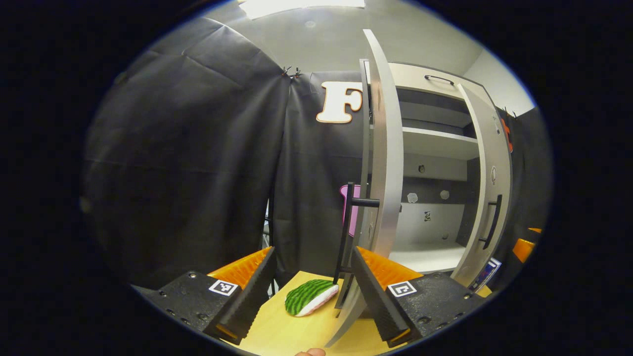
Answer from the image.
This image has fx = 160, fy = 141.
camera-nearest of the spot at pixel [223, 219] and the spot at pixel [311, 177] = The spot at pixel [223, 219]
estimated 3D distance, the spot at pixel [400, 90] to the spot at pixel [256, 198] = 0.674 m
spatial distance the spot at pixel [288, 252] to the spot at pixel [237, 97] = 0.837 m
nearer to lens (the spot at pixel [400, 90] / the spot at pixel [271, 166]) = The spot at pixel [400, 90]
measured depth of the spot at pixel [288, 252] = 0.747 m
the spot at pixel [237, 97] camera depth = 0.436 m
camera-to-spot at pixel [256, 198] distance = 0.592 m
straight-line distance the spot at pixel [271, 166] to the spot at pixel [311, 177] = 0.201 m
